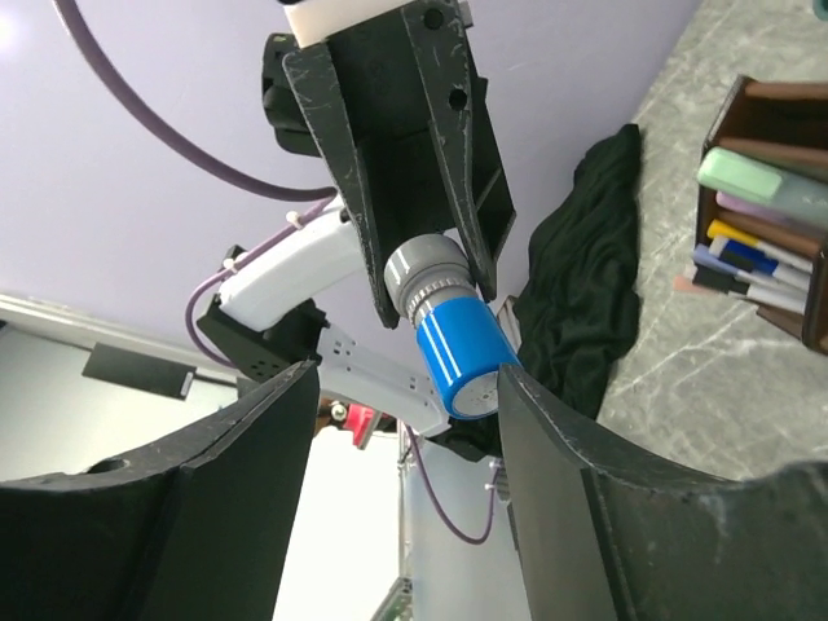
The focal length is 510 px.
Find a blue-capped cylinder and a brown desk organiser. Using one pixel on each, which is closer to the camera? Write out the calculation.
Blue-capped cylinder: at (463, 346), depth ≈ 15.6 cm
Brown desk organiser: at (769, 122), depth ≈ 32.2 cm
Comparison: 15.6 < 32.2
Answer: blue-capped cylinder
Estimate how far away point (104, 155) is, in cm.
75.2
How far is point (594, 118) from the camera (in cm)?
74.9
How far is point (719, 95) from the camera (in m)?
0.539
